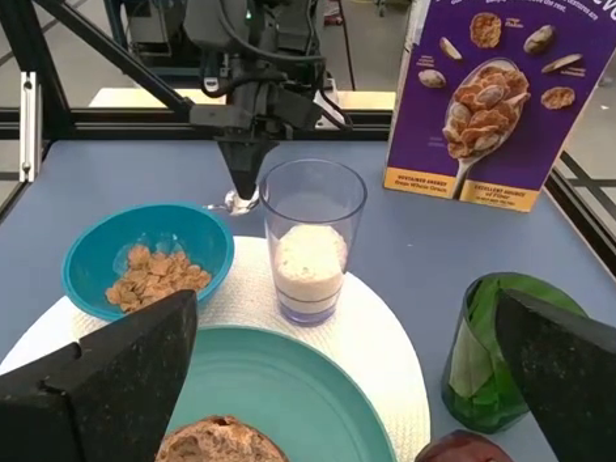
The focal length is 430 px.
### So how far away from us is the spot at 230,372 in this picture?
~0.356 m

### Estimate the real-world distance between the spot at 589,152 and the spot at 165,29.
~2.620 m

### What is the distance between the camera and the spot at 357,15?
~3.963 m

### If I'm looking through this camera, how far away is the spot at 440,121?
~0.499 m

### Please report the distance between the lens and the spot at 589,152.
~2.261 m

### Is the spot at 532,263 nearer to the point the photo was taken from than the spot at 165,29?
yes

